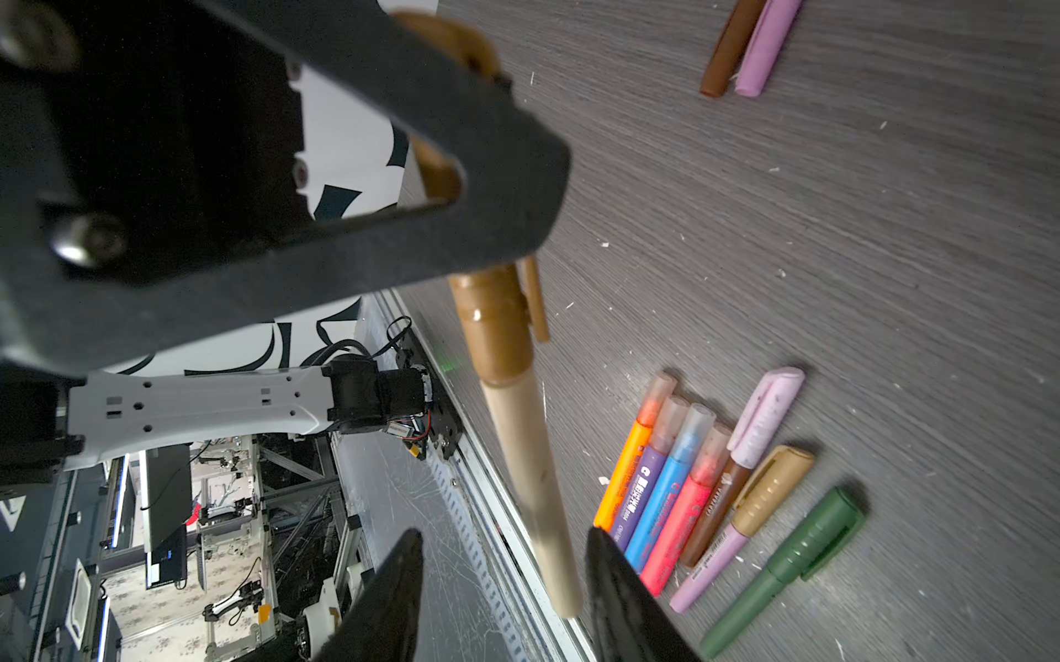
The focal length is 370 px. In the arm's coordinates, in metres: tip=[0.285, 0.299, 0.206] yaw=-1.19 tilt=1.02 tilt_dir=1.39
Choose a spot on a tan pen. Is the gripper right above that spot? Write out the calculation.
Tan pen: at (498, 313)
Where the gripper would land: (768, 433)
Error right in the picture ≈ 0.022 m, after correcting for the viewing angle (in raw pixels, the point is left of the landing spot)
Error up in the picture ≈ 0.053 m
Picture right, in the arm's axes = (cos(yaw), sin(yaw)) = (cos(-1.19), sin(-1.19)) = (0.372, -0.928)
Picture up, in the arm's axes = (-sin(yaw), cos(yaw)) = (0.928, 0.372)
Move = error right · picture right + error up · picture up = 0.022 · (0.372, -0.928) + 0.053 · (0.928, 0.372) = (0.057, -0.001) m
New position = tip + move = (0.285, 0.299) + (0.057, -0.001) = (0.342, 0.298) m
Distance to move = √(0.057² + (-0.001)²) = 0.057 m
Lined up (within 0.02 m)? 0.057 ≥ 0.02, so no
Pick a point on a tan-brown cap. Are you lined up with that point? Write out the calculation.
Tan-brown cap: at (782, 470)
Where the gripper would land: (768, 433)
Error right in the picture ≈ 0.006 m
Error up in the picture ≈ -0.017 m
Picture right, in the arm's axes = (cos(yaw), sin(yaw)) = (cos(-1.19), sin(-1.19)) = (0.372, -0.928)
Picture up, in the arm's axes = (-sin(yaw), cos(yaw)) = (0.928, 0.372)
Move = error right · picture right + error up · picture up = 0.006 · (0.372, -0.928) + (-0.017) · (0.928, 0.372) = (-0.014, -0.012) m
New position = tip + move = (0.285, 0.299) + (-0.014, -0.012) = (0.271, 0.287) m
Distance to move = √((-0.014)² + (-0.012)²) = 0.018 m
Lined up (within 0.02 m)? 0.018 < 0.02, so yes
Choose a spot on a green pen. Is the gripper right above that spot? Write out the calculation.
Green pen: at (833, 520)
Where the gripper would land: (768, 433)
Error right in the picture ≈ 0.027 m
Error up in the picture ≈ -0.035 m
Picture right, in the arm's axes = (cos(yaw), sin(yaw)) = (cos(-1.19), sin(-1.19)) = (0.372, -0.928)
Picture up, in the arm's axes = (-sin(yaw), cos(yaw)) = (0.928, 0.372)
Move = error right · picture right + error up · picture up = 0.027 · (0.372, -0.928) + (-0.035) · (0.928, 0.372) = (-0.022, -0.038) m
New position = tip + move = (0.285, 0.299) + (-0.022, -0.038) = (0.263, 0.261) m
Distance to move = √((-0.022)² + (-0.038)²) = 0.044 m
Lined up (within 0.02 m)? 0.044 ≥ 0.02, so no
